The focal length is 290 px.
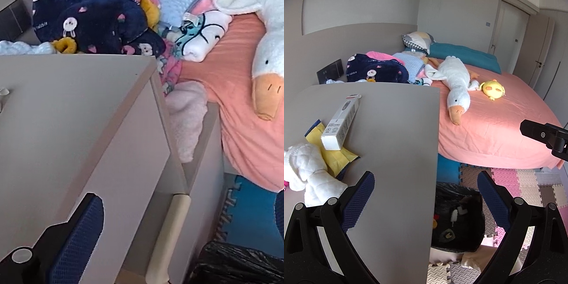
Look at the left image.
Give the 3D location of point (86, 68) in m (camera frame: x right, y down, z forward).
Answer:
(-0.076, -0.096, 0.375)

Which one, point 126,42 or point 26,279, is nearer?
point 26,279

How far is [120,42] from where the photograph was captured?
0.579 metres

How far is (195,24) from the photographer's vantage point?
0.771 meters

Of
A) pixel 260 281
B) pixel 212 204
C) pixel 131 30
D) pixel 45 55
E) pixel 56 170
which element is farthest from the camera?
pixel 212 204

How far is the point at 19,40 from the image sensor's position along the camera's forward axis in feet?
2.279

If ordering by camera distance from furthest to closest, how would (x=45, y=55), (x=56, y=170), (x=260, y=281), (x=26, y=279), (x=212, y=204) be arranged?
(x=212, y=204)
(x=260, y=281)
(x=45, y=55)
(x=56, y=170)
(x=26, y=279)

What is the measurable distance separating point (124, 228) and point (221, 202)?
28.42 inches

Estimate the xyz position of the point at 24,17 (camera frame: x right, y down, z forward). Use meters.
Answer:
(-0.329, -0.324, 0.691)

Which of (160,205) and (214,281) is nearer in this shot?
(160,205)

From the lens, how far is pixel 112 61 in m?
0.370

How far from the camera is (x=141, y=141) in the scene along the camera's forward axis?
36.9 cm

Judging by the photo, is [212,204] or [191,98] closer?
[191,98]

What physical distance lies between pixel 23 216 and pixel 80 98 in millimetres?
153

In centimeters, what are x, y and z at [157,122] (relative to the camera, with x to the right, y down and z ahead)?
(2.2, -2.8, 40.4)

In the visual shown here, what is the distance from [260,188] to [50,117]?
0.880 m

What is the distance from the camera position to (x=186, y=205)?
1.868 feet

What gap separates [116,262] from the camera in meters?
0.353

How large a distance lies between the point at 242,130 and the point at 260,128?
0.051 metres

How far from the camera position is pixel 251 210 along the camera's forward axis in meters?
0.952

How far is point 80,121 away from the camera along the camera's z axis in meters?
0.307

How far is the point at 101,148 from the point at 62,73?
0.155 m

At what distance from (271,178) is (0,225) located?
0.794 m
